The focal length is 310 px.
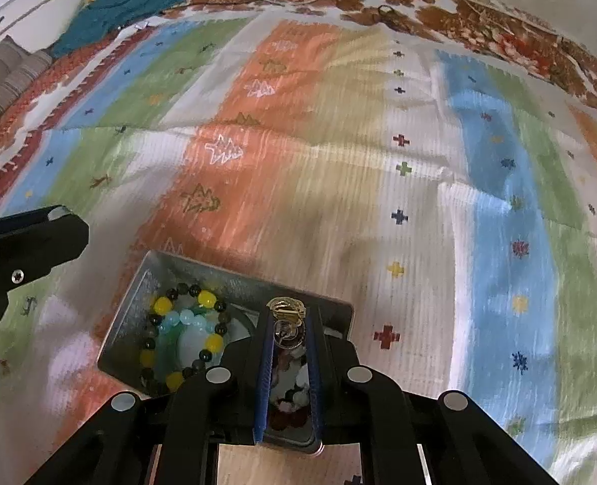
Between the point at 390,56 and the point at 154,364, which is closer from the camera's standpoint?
the point at 154,364

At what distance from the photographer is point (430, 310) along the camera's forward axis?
0.742 ft

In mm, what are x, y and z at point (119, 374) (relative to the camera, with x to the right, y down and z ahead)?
(-112, 83, 158)

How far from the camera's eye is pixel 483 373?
0.672 feet

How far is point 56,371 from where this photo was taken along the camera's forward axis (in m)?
0.180

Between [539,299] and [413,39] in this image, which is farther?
[413,39]

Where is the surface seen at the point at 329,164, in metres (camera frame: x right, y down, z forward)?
(0.032, -0.080, 0.311)

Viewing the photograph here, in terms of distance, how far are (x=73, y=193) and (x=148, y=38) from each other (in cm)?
44.2

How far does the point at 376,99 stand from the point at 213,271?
31.6 cm

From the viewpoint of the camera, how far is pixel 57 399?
0.167m

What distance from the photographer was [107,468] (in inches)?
1.63

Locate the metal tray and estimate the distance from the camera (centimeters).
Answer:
[129,312], 17.5 centimeters

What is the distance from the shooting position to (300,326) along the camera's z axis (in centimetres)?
12.2

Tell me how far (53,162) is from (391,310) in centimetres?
45.7

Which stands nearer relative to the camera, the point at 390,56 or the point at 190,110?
the point at 190,110

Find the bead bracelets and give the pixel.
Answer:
(185, 337)

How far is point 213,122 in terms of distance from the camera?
1.137 feet

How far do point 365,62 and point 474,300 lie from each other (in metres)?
0.386

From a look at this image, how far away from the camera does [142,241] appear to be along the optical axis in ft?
0.846
